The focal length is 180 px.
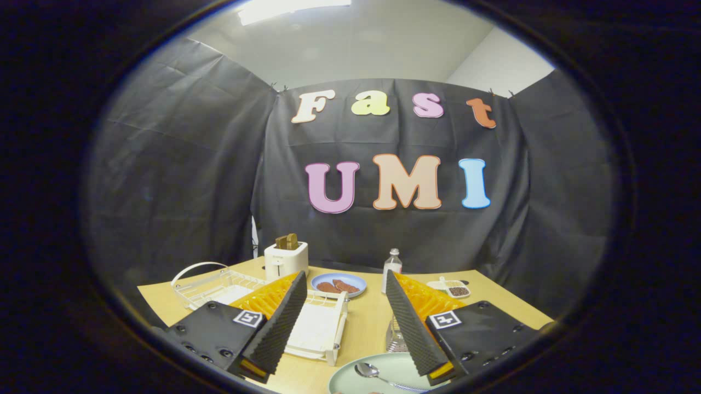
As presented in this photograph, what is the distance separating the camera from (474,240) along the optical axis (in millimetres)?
819

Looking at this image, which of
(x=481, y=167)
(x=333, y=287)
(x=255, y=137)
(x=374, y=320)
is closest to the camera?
(x=374, y=320)

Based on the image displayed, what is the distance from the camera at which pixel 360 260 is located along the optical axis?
3.165 ft

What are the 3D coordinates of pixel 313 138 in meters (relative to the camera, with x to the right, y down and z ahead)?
(-0.246, -0.453, 0.993)

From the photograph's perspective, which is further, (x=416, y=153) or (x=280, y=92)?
(x=280, y=92)

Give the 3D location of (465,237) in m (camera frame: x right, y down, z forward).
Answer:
(0.614, 0.209, 0.843)

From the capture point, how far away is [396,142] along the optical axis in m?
0.929

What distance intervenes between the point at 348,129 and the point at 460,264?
109.3 centimetres

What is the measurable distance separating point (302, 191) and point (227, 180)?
0.451 m

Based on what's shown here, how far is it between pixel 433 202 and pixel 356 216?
43.0 cm

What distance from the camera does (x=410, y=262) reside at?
0.918 meters

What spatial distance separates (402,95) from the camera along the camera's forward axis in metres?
0.934

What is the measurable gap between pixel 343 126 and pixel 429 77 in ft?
2.984

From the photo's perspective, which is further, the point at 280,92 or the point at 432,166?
the point at 280,92

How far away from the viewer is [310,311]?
16.22 inches

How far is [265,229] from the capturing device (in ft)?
3.321

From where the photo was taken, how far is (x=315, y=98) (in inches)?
39.71

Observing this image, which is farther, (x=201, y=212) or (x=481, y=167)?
(x=481, y=167)

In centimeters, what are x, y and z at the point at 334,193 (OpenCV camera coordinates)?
(-11.0, -6.5, 97.3)

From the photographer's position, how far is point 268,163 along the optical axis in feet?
3.287

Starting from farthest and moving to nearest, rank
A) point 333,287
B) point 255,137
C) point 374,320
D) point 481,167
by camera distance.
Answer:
point 255,137
point 481,167
point 333,287
point 374,320

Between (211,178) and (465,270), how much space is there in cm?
147.1

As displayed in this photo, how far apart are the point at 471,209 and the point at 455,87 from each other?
1023mm
